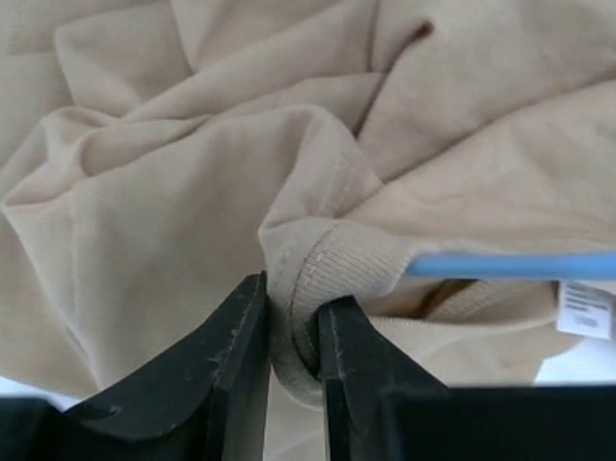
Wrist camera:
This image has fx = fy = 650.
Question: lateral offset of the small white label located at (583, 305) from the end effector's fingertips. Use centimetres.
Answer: 8.8 centimetres to the right

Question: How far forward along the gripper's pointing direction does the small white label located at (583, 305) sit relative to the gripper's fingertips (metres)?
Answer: about 0.023 metres

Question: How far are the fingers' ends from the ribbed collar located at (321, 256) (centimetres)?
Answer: about 1.8 centimetres

